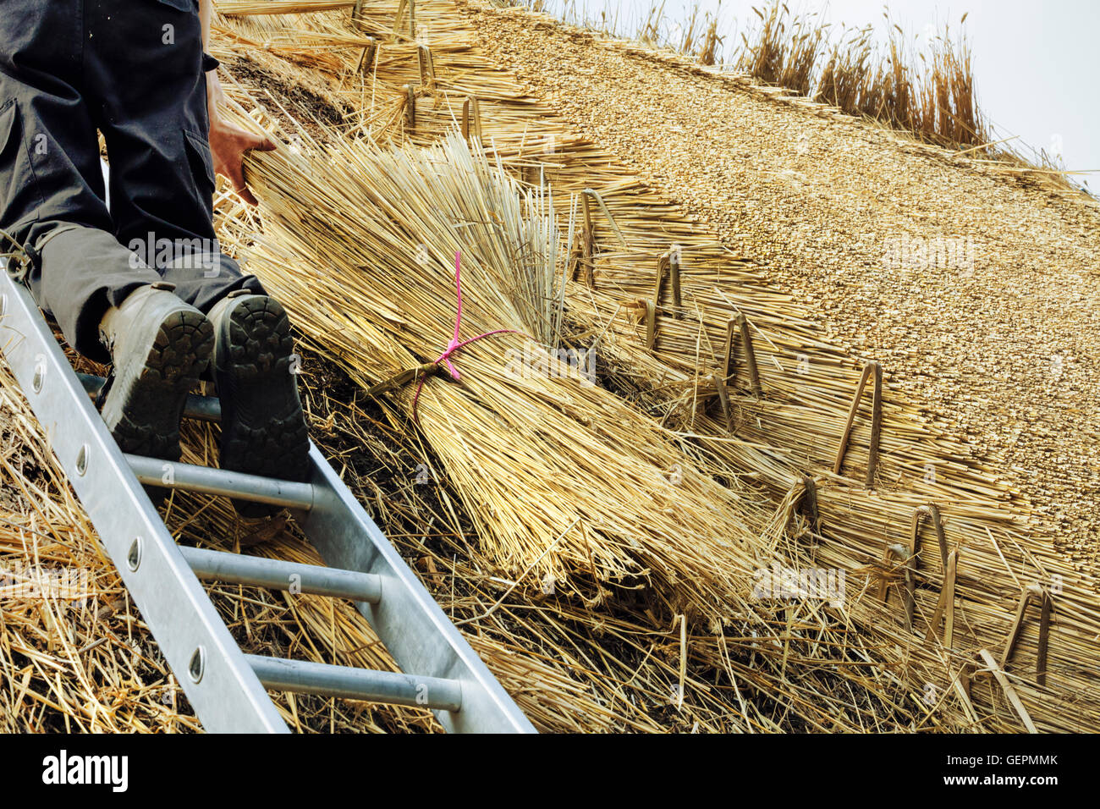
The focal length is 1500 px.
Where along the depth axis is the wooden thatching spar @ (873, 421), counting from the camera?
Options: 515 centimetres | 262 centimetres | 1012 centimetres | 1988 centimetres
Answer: 262 centimetres
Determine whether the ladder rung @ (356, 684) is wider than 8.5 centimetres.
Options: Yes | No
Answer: No
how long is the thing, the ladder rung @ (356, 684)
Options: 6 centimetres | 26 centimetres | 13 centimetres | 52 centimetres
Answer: 26 centimetres
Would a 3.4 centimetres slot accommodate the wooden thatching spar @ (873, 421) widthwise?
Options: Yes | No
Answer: No
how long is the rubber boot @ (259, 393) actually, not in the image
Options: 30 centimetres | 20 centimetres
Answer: 30 centimetres
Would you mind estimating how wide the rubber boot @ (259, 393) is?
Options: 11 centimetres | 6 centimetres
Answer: 11 centimetres
